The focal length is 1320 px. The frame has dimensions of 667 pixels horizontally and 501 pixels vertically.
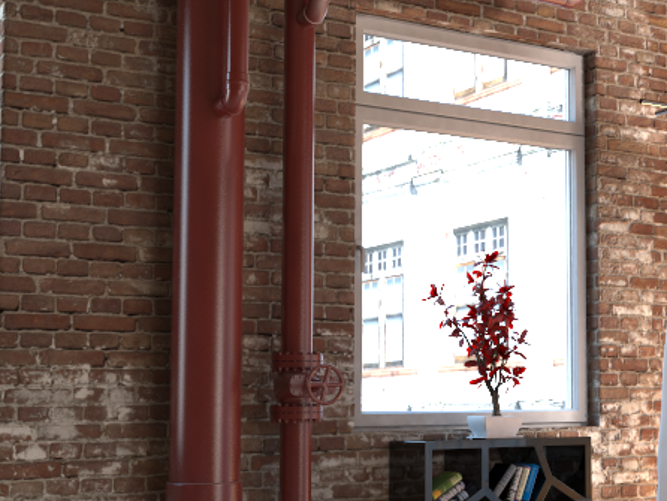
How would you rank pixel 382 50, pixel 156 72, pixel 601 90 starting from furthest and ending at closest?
pixel 601 90 → pixel 382 50 → pixel 156 72

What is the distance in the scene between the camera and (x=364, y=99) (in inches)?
227

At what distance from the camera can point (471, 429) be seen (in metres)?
5.58

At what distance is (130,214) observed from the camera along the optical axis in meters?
5.17

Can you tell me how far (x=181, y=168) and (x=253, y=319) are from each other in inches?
27.5

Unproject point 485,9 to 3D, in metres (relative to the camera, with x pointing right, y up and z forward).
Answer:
(0.69, 1.10, 6.01)

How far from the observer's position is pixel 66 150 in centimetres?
510

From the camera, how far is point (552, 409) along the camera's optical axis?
19.9ft

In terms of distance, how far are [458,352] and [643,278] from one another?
1074mm

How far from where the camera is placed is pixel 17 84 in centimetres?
504

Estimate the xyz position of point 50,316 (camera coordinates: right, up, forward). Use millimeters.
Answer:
(-1006, -241, 5003)

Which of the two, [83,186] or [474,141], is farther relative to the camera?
[474,141]

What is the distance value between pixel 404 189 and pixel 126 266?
1316 millimetres

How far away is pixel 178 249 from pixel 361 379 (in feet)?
3.48

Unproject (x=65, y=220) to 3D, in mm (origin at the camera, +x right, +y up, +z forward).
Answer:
(-965, 107, 5064)

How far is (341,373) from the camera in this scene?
18.0ft

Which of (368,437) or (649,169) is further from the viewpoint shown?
(649,169)

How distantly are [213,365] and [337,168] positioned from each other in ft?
3.62

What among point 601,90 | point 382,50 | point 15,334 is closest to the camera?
point 15,334

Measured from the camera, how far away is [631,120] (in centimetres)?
634

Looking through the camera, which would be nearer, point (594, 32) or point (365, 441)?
point (365, 441)

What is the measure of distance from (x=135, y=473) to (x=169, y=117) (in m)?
1.36

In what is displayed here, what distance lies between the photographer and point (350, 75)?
5666 millimetres
